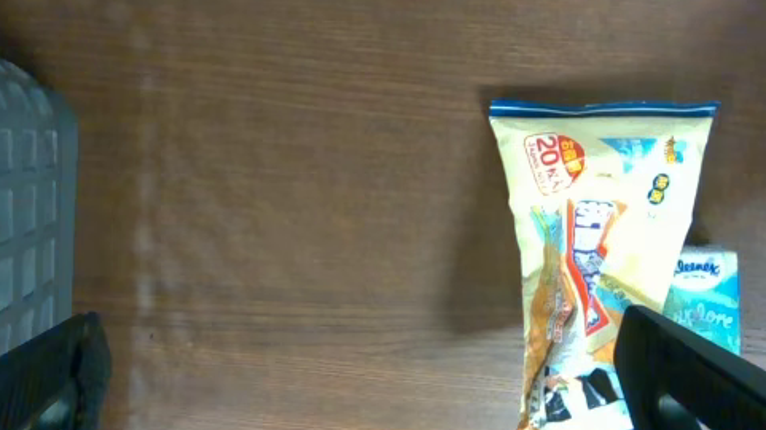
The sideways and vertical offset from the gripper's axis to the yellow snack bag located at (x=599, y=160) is 14.4 cm right and 7.2 cm down.
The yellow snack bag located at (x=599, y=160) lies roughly 27.0 cm from the fingertips.
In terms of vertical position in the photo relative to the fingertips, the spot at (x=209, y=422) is further down.
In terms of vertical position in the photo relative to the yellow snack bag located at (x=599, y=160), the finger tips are further down.
